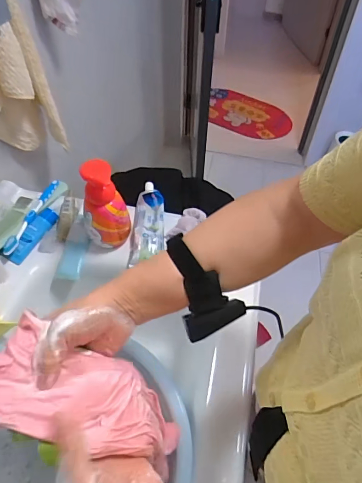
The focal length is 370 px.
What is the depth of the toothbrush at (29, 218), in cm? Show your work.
Opposite edges: (58, 180), (2, 255)
True span across the line of sight ≈ 16.4 cm
Span in pixels = √((58 - 2)² + (255 - 180)²) = 94 px
Depth = focal length × true span / span in pixels = 370 × 16.4 / 94 = 64.6 cm
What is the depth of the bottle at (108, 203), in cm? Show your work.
Opposite edges: (99, 158), (111, 248)
True span across the line of sight ≈ 14.4 cm
Span in pixels = √((111 - 99)² + (248 - 158)²) = 91 px
Depth = focal length × true span / span in pixels = 370 × 14.4 / 91 = 58.5 cm
